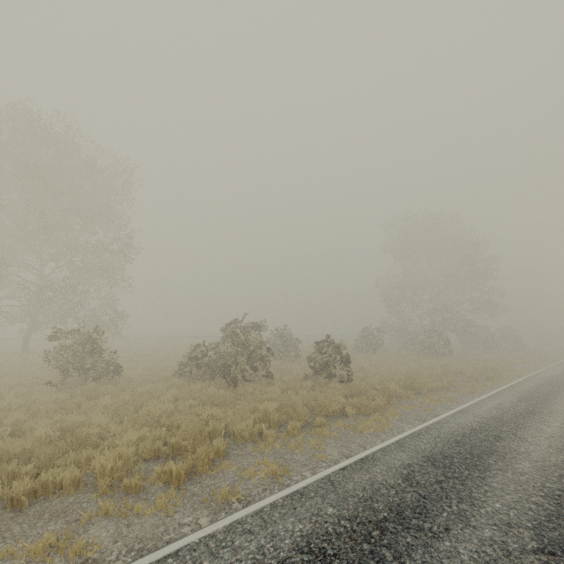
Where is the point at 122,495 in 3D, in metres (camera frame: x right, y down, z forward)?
(-2.85, 3.81, 5.03)

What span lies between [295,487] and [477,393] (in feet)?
42.0

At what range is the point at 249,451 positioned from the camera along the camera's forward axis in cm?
708

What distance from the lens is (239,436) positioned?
7855 mm

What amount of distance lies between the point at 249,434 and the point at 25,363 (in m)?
18.8

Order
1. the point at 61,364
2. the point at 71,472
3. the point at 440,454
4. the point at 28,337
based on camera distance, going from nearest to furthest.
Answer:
the point at 71,472 → the point at 440,454 → the point at 61,364 → the point at 28,337

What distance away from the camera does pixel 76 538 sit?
416 centimetres

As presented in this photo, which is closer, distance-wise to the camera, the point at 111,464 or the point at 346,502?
the point at 346,502

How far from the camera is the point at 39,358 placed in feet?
64.4

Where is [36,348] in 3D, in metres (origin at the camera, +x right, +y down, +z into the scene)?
(-22.56, 6.12, 25.92)

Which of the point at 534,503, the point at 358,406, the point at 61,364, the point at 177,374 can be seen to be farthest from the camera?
the point at 177,374

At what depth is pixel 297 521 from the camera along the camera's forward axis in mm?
4324

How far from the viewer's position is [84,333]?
43.0 ft

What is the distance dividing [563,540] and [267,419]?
6.80 meters

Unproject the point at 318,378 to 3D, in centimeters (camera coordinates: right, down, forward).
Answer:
(191, 504, 1474)

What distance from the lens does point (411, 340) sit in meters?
34.0

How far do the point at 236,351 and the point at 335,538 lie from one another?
11.0 meters

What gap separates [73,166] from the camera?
20469 mm

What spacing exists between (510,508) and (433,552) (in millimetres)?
2021

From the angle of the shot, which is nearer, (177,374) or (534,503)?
(534,503)

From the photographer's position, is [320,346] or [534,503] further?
[320,346]
